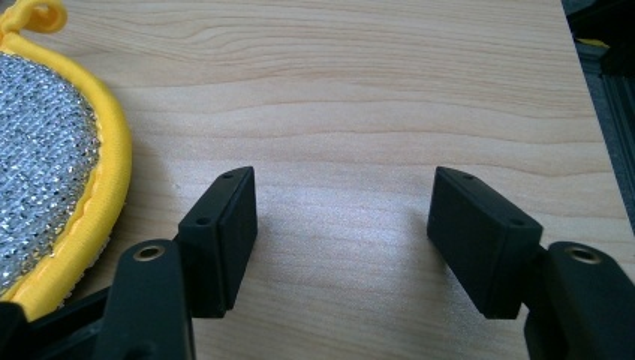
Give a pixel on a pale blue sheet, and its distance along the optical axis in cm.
not in the image
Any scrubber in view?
yes
